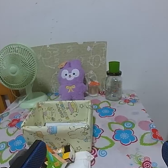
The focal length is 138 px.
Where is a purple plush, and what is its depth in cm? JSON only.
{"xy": [72, 80], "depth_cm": 65.4}
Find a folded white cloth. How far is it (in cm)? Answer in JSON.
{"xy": [77, 166], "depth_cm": 30.7}
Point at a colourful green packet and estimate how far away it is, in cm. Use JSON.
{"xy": [54, 164], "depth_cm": 28.4}
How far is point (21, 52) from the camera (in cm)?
48.0
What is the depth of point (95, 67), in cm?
74.7
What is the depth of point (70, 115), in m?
0.48
